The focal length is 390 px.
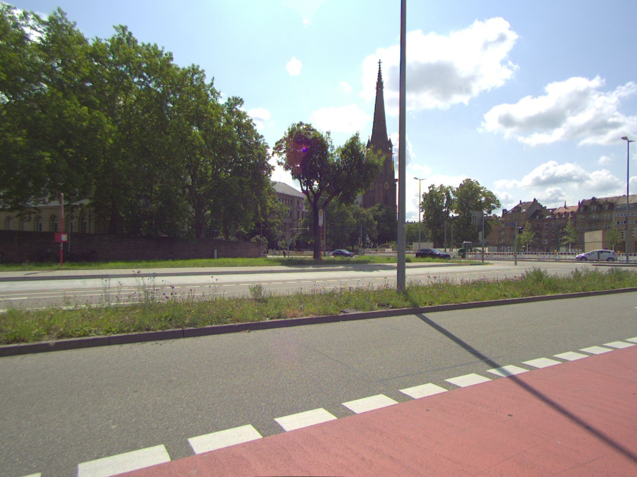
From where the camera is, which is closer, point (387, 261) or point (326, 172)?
point (387, 261)

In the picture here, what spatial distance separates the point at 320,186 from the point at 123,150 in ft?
50.1

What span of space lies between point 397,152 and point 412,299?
354 centimetres

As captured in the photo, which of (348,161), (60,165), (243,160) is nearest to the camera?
(60,165)

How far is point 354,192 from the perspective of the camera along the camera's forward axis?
33.3 metres

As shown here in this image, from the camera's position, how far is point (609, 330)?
6.99 meters

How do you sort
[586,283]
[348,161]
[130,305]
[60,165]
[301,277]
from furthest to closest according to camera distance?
1. [348,161]
2. [60,165]
3. [301,277]
4. [586,283]
5. [130,305]

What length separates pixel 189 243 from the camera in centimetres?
4211

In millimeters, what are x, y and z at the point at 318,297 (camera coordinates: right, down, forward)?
(-5, 1236, 8484)

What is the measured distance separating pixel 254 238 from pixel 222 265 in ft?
130

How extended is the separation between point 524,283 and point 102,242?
32229 millimetres

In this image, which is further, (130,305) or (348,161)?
(348,161)

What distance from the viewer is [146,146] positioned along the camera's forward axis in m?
33.0

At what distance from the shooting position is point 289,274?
19116 millimetres

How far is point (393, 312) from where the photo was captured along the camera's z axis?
7.99 meters

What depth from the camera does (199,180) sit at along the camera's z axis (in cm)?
5040

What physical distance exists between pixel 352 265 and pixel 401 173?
14801 mm

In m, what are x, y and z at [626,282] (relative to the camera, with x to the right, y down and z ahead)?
(10.88, 1.49, 14.35)

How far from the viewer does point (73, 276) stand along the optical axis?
52.7 feet

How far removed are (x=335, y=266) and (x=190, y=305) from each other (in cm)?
1678

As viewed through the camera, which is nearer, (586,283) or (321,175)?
(586,283)

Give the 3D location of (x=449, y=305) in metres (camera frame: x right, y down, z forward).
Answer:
(2.92, 1.45, 8.93)

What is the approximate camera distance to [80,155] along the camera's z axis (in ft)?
95.3
